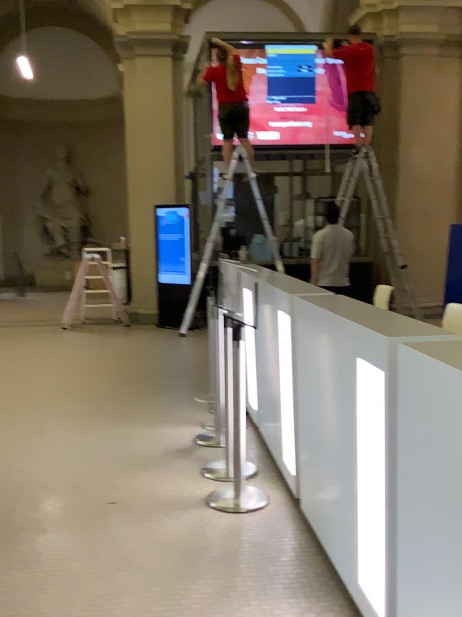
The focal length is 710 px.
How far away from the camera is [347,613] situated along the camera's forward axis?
273 centimetres

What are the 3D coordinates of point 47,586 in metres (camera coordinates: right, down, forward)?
(-0.77, 1.17, 2.94)

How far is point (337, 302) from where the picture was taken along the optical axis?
9.55 ft

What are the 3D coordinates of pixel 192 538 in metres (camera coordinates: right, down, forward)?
(-0.19, 1.12, 3.41)

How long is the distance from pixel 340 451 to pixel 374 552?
0.46 meters

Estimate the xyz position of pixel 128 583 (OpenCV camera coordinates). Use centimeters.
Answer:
(-44, 116, 297)

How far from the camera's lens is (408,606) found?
6.95 feet

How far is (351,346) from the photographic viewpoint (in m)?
2.54

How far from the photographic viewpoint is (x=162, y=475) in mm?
4271

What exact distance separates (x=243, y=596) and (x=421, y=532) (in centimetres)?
116

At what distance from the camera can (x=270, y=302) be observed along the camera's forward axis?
4080 mm

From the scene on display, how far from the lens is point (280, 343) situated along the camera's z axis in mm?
3915

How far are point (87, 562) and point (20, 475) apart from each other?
1284 millimetres

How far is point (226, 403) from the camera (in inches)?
167

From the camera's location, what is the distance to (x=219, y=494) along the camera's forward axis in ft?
13.0
